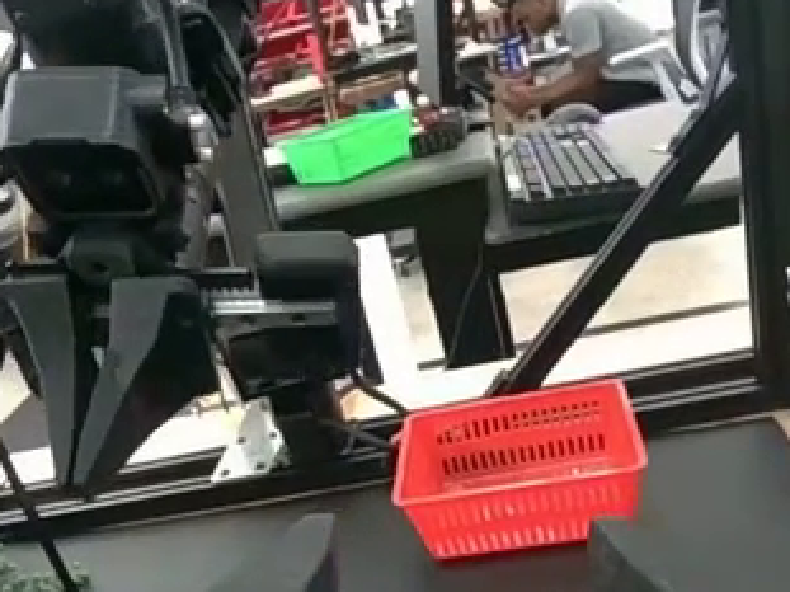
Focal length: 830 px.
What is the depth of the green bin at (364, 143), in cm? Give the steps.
True size ≈ 16.3 cm
Opposite edges: (293, 169), (410, 126)
Size in the image = √((410 − 293)² + (169 − 126)²) = 125 px
Depth = focal length × true size ÷ size in the image = 830 × 16.3 ÷ 125 = 108.2 cm
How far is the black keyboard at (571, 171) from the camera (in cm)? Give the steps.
True size ≈ 14.6 cm
Opposite edges: (504, 179), (623, 165)
Size in the image = √((623 − 504)² + (179 − 165)²) = 120 px
Depth = focal length × true size ÷ size in the image = 830 × 14.6 ÷ 120 = 101.0 cm
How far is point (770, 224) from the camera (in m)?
0.549
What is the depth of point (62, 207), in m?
0.290
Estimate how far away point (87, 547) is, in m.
0.674
